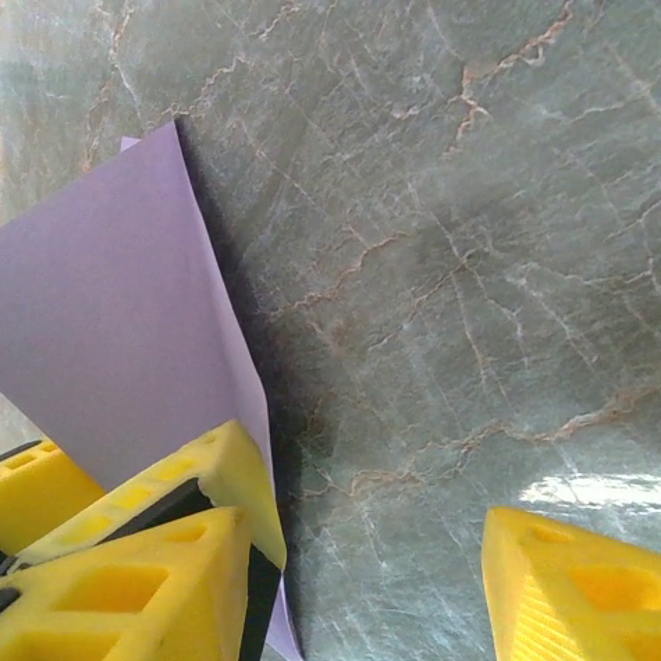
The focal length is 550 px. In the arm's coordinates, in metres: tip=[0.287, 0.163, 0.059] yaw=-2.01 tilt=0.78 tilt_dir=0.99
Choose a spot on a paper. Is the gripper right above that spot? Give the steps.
Paper: at (89, 306)
Where the gripper would land: (502, 437)
Offset right in the image ≈ -0.122 m
Offset up in the image ≈ 0.013 m
Image right, in the arm's axes = (cos(yaw), sin(yaw)) = (cos(-2.01), sin(-2.01)) = (-0.425, -0.905)
Image up, in the arm's axes = (-sin(yaw), cos(yaw)) = (0.905, -0.425)
Move = offset right × image right + offset up × image up = -0.122 × (-0.425, -0.905) + 0.013 × (0.905, -0.425) = (0.064, 0.105) m
Goal = tip + move = (0.287, 0.163) + (0.064, 0.105) = (0.351, 0.268) m
Length of the move = √(0.064² + 0.105²) = 0.123 m
Lined up (within 0.02 m)? 0.123 ≥ 0.02, so no
